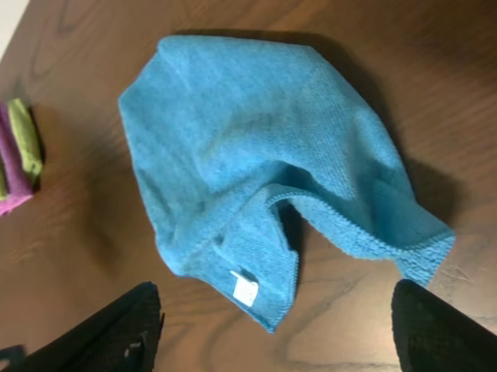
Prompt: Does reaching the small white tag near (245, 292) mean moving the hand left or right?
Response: left

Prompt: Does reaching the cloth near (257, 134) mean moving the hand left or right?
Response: left

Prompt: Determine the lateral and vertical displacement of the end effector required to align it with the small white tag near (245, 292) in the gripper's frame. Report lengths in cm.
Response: left by 2.2 cm / down by 13.0 cm

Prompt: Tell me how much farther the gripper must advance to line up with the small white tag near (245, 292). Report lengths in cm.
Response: 14.7 cm

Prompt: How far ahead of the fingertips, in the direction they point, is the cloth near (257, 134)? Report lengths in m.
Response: 0.150 m

